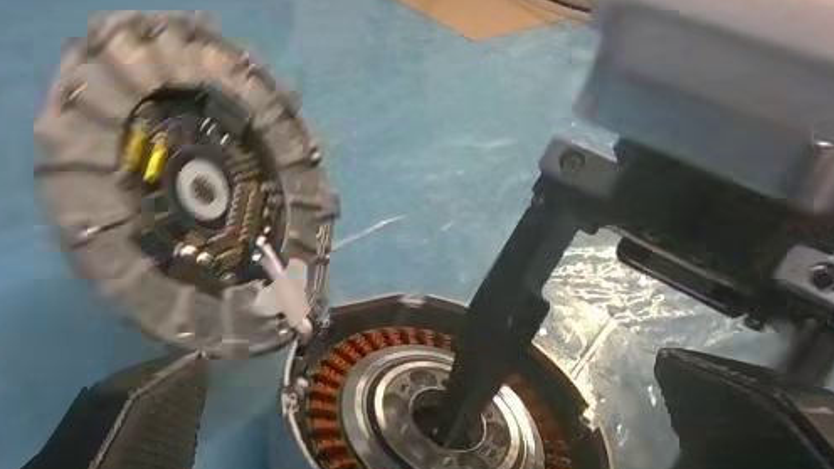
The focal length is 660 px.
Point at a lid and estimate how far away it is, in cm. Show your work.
Pixel: (190, 200)
Edges: (59, 72), (325, 308)
Span in pixels = √((325 − 59)² + (308 − 72)²) = 356 px
True span ≈ 8.6 cm
Distance from the camera = focal length × true span ÷ span in pixels = 660 × 8.6 ÷ 356 = 15.9 cm
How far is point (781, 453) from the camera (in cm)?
7.2
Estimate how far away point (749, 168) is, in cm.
9.7
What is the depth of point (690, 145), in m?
0.100
